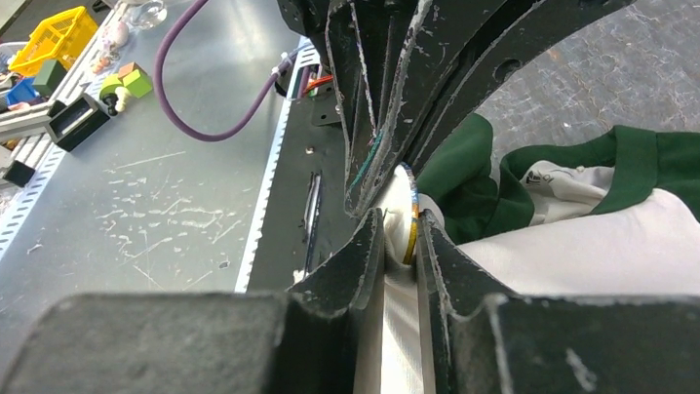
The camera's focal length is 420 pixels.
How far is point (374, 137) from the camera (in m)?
0.153
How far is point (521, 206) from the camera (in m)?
0.299
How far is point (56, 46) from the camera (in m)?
2.358
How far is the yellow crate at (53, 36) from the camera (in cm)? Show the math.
Real span ≈ 49.8 cm
Edges: (31, 76), (83, 6)
Apparent span = √((83 - 31)² + (76 - 6)²) = 87 px
Depth = focal length · real span / apparent span = 420 · 49.8 / 87 = 240.4 cm
